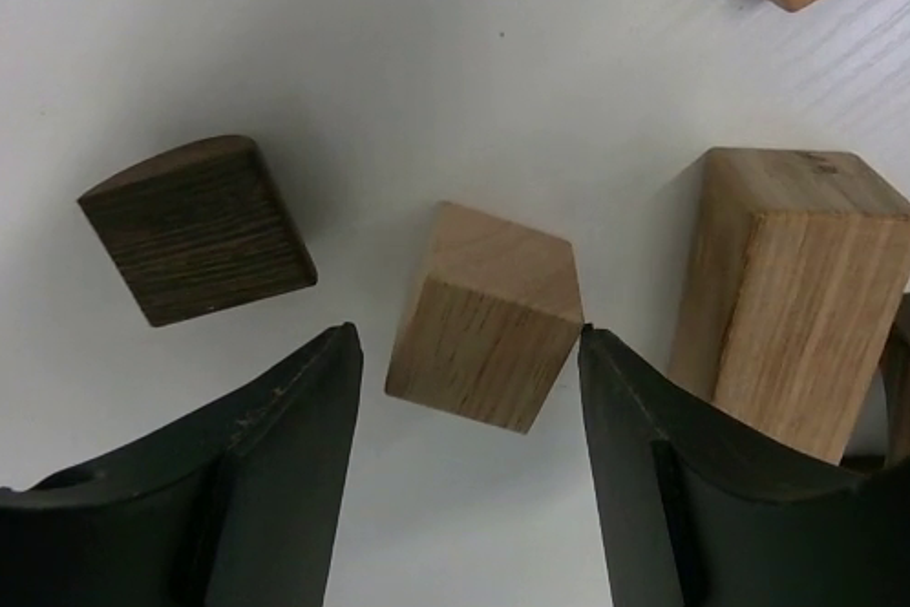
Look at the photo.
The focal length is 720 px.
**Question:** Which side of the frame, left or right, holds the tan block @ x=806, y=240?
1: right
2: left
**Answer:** 1

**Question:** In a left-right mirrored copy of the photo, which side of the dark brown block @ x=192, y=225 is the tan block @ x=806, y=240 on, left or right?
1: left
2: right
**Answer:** 1

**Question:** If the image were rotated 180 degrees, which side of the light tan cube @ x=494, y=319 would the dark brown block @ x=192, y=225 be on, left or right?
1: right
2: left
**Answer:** 1

